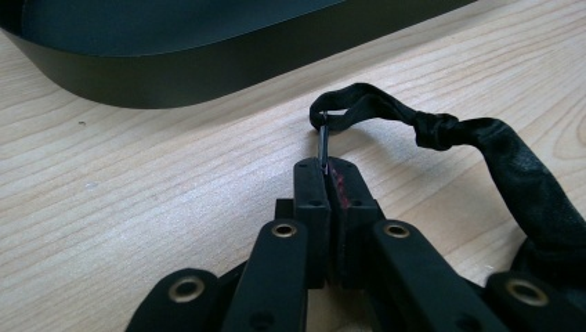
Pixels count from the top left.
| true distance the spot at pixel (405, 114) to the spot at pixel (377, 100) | 0.4 inches |
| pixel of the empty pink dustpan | no empty pink dustpan in this image |
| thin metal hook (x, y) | (322, 141) |
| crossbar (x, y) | no crossbar in view |
